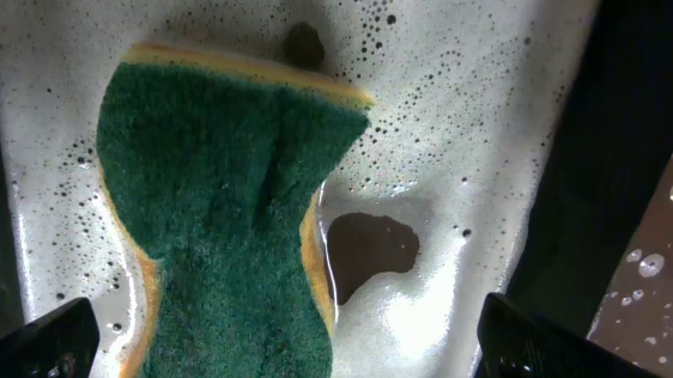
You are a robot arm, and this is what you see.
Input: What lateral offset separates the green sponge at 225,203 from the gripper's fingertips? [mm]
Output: 16 to the left
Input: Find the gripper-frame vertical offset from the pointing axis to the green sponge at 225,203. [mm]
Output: 23 up
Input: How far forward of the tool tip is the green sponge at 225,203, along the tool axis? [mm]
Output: 15
